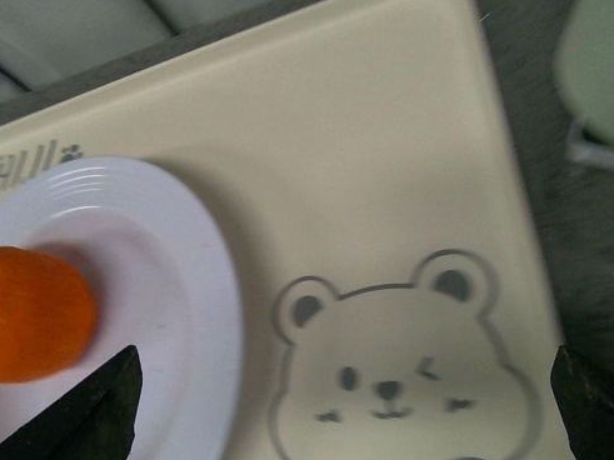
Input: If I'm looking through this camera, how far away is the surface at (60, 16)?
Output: 31.5 cm.
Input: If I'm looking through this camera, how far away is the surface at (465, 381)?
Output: 20.7 cm.
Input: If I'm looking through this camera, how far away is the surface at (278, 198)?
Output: 27.1 cm.
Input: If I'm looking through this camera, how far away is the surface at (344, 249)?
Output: 24.7 cm.
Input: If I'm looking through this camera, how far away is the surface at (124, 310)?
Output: 28.2 cm.
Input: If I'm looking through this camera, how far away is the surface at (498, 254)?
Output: 22.0 cm.
